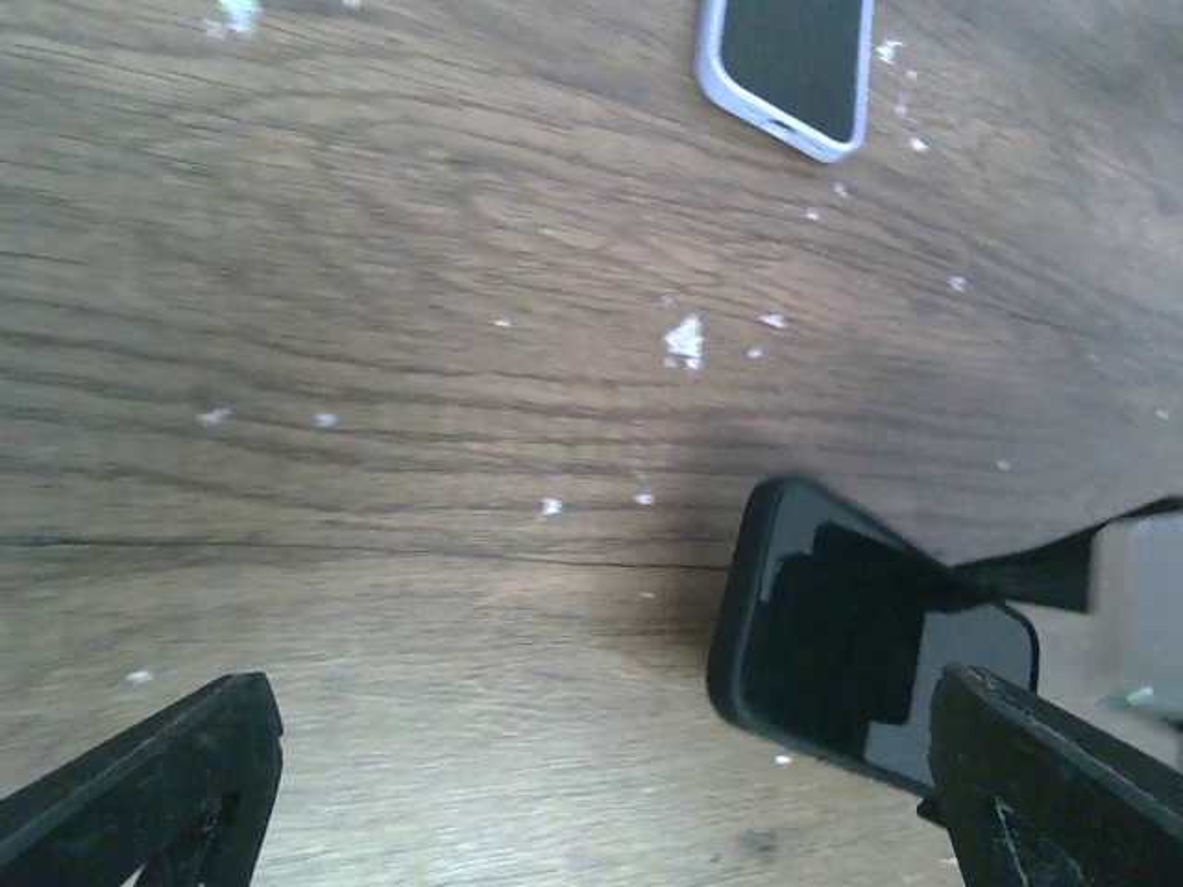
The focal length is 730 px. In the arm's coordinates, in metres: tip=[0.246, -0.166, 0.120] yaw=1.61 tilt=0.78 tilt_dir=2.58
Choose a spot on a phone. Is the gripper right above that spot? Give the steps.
Phone: pixel (782, 65)
Spot straight below the gripper: (396, 652)
Offset right in the image ≈ 0.134 m
Offset up in the image ≈ 0.212 m
Image right, in the arm's axes = (cos(yaw), sin(yaw)) = (cos(1.61), sin(1.61)) = (-0.039, 0.999)
Image up, in the arm's axes = (-sin(yaw), cos(yaw)) = (-0.999, -0.039)
Move = offset right × image right + offset up × image up = 0.134 × (-0.039, 0.999) + 0.212 × (-0.999, -0.039) = (-0.217, 0.126) m
Goal = tip + move = (0.246, -0.166) + (-0.217, 0.126) = (0.029, -0.040) m
Distance to move = √((-0.217)² + 0.126²) = 0.251 m
Lined up (within 0.02 m)? 0.251 ≥ 0.02, so no
